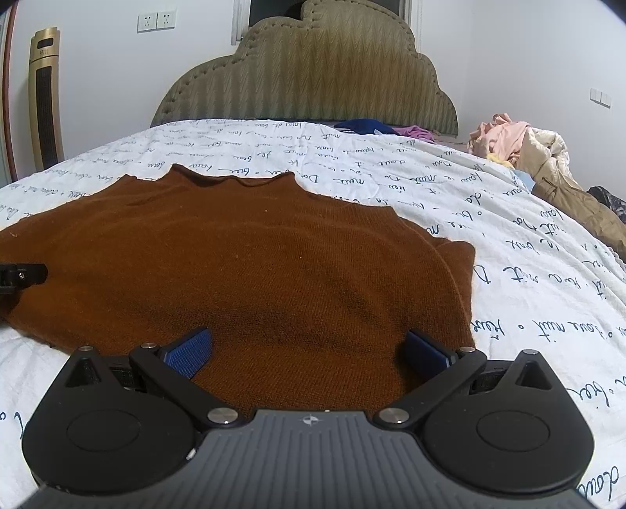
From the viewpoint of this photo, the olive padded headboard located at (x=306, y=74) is 1.220 m away.
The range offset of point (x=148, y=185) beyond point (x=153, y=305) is 0.160 m.
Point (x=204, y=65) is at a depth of 0.985 m.
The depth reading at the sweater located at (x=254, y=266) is 0.187 m.
